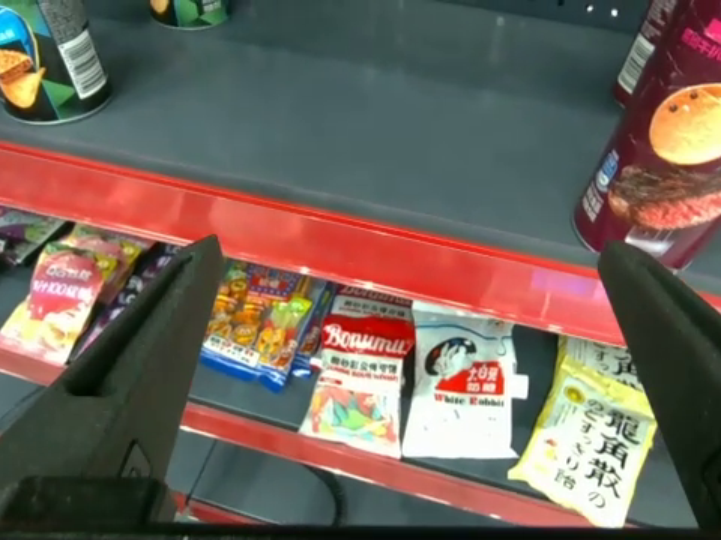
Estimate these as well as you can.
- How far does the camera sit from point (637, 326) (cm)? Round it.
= 11
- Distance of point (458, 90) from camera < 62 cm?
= Yes.
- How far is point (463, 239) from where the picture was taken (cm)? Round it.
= 26
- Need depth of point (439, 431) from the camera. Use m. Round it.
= 0.59
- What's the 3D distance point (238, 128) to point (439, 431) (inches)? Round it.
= 17
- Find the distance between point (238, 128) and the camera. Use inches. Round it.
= 12
